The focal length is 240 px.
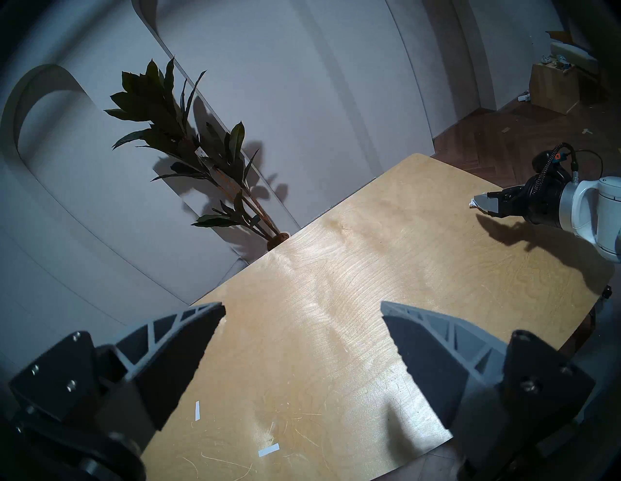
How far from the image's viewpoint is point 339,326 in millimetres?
453

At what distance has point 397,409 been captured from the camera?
1.017ft

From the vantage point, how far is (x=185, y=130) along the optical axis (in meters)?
1.16

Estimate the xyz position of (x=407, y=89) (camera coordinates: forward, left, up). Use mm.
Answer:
(1512, -723, 1043)

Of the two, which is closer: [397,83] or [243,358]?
[243,358]

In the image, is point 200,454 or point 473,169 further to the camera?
point 473,169

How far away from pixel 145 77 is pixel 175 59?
53.8 cm

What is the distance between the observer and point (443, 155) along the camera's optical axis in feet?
5.77

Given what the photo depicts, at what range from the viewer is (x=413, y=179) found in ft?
2.04

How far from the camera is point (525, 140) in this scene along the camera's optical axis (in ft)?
4.57

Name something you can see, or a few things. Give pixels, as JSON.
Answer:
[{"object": "ball", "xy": [472, 202]}]

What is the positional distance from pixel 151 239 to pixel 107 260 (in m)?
0.37

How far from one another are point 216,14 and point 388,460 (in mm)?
1954

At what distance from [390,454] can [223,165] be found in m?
1.44

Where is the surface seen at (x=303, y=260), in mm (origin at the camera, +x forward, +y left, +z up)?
(633, 2, -58)

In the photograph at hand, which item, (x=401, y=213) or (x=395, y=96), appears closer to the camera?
(x=401, y=213)

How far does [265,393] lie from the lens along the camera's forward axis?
1.415 ft

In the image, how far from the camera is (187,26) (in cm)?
113.2
